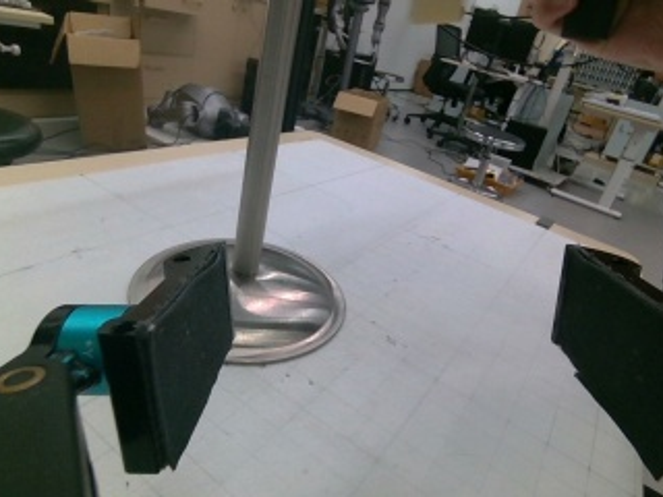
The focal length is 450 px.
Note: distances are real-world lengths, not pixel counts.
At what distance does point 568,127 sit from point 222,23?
297.6cm

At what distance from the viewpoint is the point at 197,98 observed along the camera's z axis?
8.323 ft

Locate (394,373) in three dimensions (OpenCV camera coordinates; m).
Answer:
(0.040, 0.079, 0.283)

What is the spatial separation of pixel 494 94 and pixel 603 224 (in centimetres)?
155.8

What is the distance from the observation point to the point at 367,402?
257 millimetres

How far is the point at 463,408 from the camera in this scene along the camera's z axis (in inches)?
10.46

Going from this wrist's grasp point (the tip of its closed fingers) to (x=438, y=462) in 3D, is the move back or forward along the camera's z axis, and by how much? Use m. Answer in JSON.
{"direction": "forward", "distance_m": 0.116}

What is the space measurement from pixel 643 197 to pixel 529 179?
126.1 centimetres

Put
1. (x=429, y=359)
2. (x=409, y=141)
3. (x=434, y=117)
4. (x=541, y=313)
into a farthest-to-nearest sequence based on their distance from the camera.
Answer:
1. (x=434, y=117)
2. (x=409, y=141)
3. (x=541, y=313)
4. (x=429, y=359)

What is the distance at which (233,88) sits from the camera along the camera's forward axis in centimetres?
323.1

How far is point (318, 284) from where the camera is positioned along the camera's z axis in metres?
0.346

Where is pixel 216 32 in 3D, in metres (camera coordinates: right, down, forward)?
(-0.737, -1.394, 2.916)

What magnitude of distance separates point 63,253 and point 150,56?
2.701 metres

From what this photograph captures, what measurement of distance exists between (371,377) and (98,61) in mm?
2185

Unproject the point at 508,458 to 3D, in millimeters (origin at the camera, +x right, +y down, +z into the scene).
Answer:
(96, 114, 239)

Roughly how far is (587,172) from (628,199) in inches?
15.90

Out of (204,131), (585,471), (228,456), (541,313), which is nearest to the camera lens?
(228,456)

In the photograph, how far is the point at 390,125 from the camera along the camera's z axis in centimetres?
400.5

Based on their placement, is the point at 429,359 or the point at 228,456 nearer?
the point at 228,456

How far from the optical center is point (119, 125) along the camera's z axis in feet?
7.090

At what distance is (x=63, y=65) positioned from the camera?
2316 mm

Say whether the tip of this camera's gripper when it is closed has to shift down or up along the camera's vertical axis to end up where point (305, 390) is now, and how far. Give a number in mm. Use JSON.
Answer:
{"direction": "down", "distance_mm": 73}

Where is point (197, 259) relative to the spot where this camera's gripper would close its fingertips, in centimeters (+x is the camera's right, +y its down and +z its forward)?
(-4.0, -0.5, -2.4)

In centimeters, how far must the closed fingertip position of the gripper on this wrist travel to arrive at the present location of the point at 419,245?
35.3

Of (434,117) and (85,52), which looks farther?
(434,117)

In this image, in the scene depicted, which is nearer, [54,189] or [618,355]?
[618,355]

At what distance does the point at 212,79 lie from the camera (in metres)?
3.061
